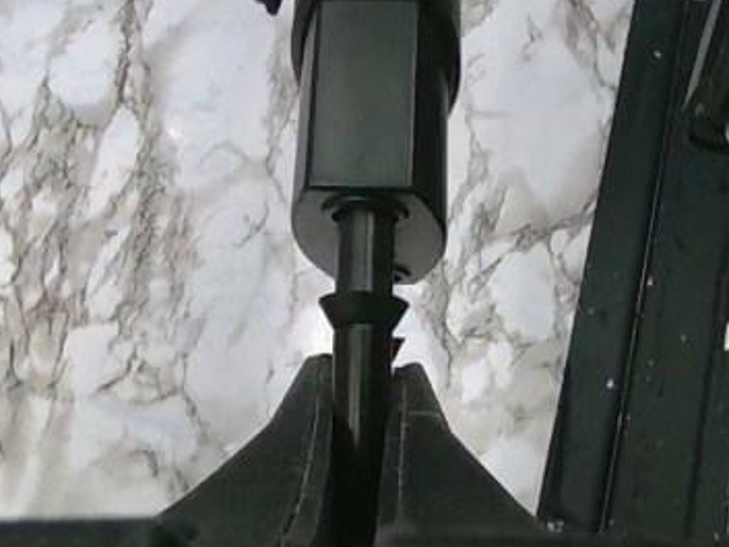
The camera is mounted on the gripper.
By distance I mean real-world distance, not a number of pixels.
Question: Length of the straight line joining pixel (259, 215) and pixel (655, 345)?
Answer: I get 0.241 metres.

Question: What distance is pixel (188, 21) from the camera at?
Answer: The camera is 0.536 metres from pixel (188, 21).

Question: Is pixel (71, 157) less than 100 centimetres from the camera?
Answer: yes

